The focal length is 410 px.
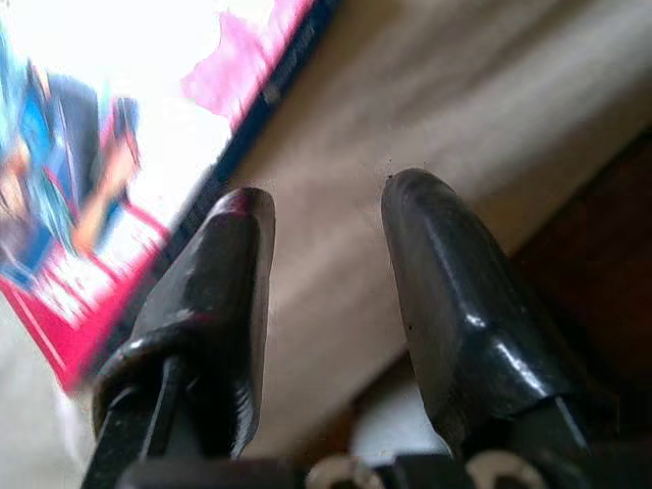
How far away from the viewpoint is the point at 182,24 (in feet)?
0.43

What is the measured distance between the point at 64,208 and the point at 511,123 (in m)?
0.18

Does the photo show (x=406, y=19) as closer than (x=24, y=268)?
Yes

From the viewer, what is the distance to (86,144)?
0.16 metres

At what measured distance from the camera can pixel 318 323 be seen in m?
0.15

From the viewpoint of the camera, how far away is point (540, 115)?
0.369 ft

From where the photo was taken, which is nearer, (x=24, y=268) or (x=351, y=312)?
(x=351, y=312)

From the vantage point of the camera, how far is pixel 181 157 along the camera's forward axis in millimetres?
138

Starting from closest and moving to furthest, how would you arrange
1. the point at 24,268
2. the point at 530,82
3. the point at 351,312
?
1. the point at 530,82
2. the point at 351,312
3. the point at 24,268

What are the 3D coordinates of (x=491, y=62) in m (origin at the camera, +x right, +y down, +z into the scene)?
(0.046, -0.049, 0.110)

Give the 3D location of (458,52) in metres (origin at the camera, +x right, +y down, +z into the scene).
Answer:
(0.038, -0.052, 0.111)

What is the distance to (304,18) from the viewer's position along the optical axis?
117 mm

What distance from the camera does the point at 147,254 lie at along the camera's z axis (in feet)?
0.51

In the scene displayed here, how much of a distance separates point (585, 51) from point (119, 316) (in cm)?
18.5

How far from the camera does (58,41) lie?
0.529 feet

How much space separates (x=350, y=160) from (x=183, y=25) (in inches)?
2.72

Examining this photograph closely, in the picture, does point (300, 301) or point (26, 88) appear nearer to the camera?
point (300, 301)

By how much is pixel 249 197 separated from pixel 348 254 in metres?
0.04

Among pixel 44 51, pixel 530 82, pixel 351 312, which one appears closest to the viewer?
pixel 530 82

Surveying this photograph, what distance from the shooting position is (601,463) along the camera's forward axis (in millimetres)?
54

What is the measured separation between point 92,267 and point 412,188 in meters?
0.14

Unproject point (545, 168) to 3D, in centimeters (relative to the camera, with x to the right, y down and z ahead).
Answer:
(6.6, -2.2, 12.0)

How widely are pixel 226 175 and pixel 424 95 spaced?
0.07 m
